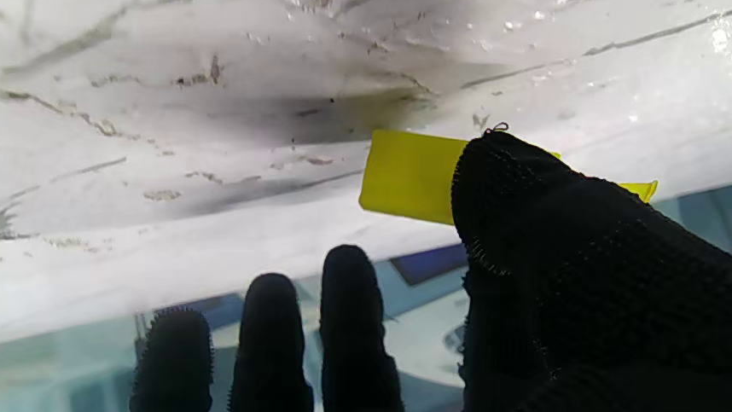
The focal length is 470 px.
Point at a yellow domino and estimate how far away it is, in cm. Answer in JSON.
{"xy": [408, 177], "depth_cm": 11.1}
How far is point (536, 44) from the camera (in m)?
0.10
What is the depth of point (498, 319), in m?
0.12
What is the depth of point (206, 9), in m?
0.06
